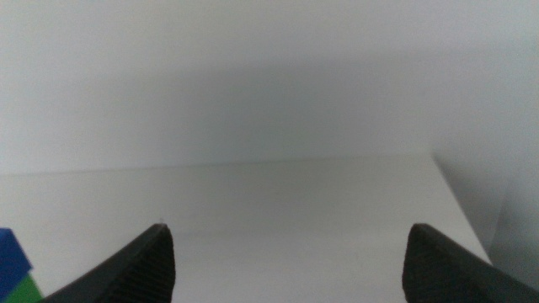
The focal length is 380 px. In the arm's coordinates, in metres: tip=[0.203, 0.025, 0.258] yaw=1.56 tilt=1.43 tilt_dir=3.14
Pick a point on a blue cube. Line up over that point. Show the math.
Blue cube: at (13, 254)
Spot straight below the gripper: below the image
Error right in the image ≈ -0.241 m
Error up in the image ≈ 0.162 m
Image right, in the arm's axes = (cos(yaw), sin(yaw)) = (cos(1.56), sin(1.56)) = (0.011, 1.000)
Image up, in the arm's axes = (-sin(yaw), cos(yaw)) = (-1.000, 0.011)
Move = error right × image right + error up × image up = -0.241 × (0.011, 1.000) + 0.162 × (-1.000, 0.011) = (-0.165, -0.239) m
Goal = tip + move = (0.203, 0.025) + (-0.165, -0.239) = (0.038, -0.214) m
Length of the move = √((-0.165)² + (-0.239)²) = 0.290 m
Lined up before the move (within 0.02 m)? 0.290 ≥ 0.02, so no
